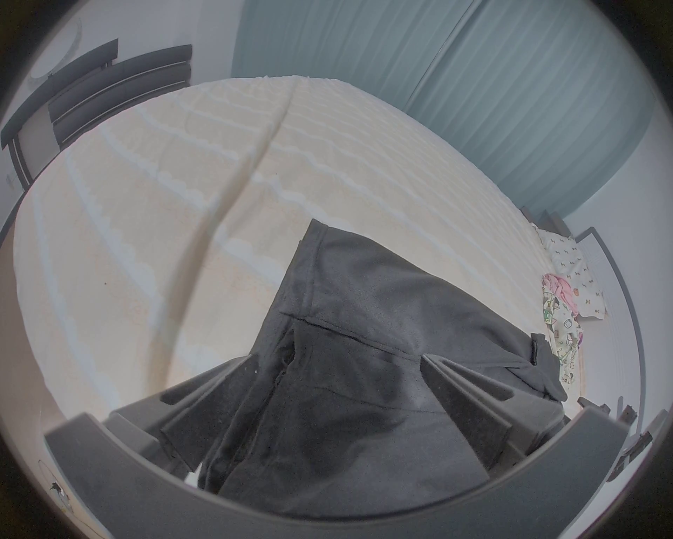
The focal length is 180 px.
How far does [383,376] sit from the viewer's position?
0.119m

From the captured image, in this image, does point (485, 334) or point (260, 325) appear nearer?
point (260, 325)

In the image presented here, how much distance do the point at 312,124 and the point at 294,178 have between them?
0.635 feet

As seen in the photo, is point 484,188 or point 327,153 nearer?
point 327,153

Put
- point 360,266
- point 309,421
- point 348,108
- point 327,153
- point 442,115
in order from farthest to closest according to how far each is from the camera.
1. point 442,115
2. point 348,108
3. point 327,153
4. point 360,266
5. point 309,421

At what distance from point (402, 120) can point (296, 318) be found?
0.903 metres

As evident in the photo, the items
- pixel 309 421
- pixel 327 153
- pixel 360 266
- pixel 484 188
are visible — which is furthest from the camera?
pixel 484 188

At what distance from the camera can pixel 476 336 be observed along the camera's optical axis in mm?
168

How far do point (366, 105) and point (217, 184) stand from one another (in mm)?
699

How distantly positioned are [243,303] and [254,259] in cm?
3.5

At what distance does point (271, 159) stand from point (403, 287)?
0.680ft

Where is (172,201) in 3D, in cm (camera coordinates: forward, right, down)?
(12.5, -14.9, -6.2)

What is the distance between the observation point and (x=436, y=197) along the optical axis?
0.305m

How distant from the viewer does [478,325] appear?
0.580 ft

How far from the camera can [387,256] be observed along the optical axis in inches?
6.44

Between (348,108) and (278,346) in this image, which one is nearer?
(278,346)

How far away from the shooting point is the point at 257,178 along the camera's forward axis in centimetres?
17.1

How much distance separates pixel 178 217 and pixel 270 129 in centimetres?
20.9

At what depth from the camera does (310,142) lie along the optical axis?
0.797ft

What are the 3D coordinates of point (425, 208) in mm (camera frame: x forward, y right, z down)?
(263, 144, -97)

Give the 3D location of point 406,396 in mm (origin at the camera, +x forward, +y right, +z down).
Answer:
(114, 54, 95)

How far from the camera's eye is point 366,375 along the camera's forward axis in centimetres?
11.5

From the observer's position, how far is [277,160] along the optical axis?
0.644 feet
